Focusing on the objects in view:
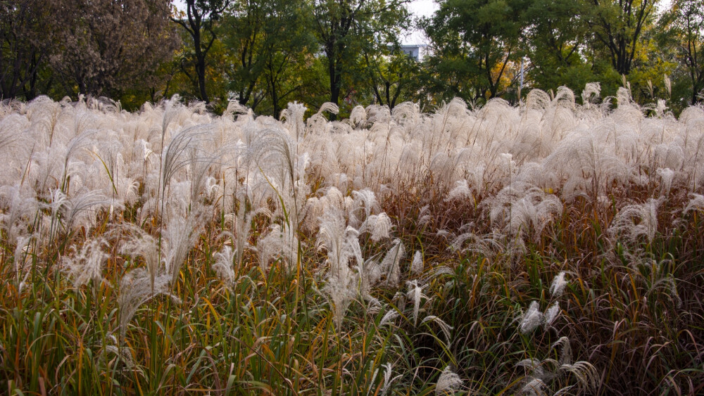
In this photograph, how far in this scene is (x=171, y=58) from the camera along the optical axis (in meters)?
20.0

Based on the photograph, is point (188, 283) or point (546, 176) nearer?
point (188, 283)

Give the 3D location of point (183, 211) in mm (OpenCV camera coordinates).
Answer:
(-996, 79, 2432)

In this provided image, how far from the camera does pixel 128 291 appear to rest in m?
1.51

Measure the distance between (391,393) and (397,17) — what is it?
26319mm

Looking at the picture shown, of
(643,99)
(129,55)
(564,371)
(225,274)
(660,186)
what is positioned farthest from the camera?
(643,99)

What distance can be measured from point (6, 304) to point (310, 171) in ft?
12.2

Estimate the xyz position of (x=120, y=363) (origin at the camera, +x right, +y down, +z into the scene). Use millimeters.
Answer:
(-1077, 771, 1912)

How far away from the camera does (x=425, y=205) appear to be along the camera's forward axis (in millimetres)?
4117

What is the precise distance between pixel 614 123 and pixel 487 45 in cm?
2084

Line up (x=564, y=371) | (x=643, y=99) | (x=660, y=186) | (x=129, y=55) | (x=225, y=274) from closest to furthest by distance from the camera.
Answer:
(x=225, y=274) < (x=564, y=371) < (x=660, y=186) < (x=129, y=55) < (x=643, y=99)

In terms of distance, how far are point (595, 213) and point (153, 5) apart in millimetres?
20408

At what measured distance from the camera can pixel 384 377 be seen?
2207 millimetres

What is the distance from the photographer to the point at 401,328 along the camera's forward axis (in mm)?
2895

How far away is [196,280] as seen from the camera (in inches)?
96.7

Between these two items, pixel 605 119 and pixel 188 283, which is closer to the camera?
pixel 188 283

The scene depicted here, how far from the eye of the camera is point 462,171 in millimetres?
4824

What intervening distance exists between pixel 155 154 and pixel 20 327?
2.92 metres

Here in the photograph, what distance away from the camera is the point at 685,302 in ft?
8.84

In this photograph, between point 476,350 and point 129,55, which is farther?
point 129,55

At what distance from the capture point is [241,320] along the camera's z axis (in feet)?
7.97

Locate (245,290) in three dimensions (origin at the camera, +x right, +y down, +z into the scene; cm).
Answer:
(-63, 55, 243)

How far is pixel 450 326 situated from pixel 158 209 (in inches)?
92.0
